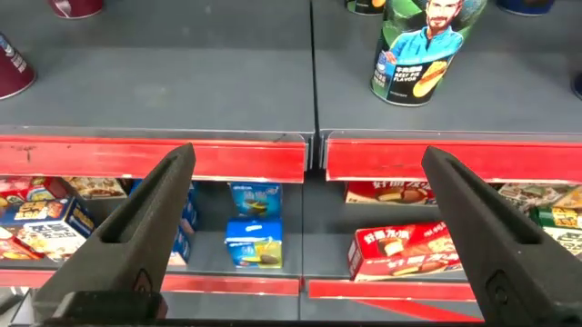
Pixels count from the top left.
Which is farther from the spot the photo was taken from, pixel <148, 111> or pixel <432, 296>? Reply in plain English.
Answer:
Pixel <432, 296> is further.
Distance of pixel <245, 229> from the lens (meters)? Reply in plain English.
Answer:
Close to 0.541 m.
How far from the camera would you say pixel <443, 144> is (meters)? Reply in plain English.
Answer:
Roughly 0.266 m.
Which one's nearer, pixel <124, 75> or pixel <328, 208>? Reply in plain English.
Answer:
Pixel <124, 75> is closer.
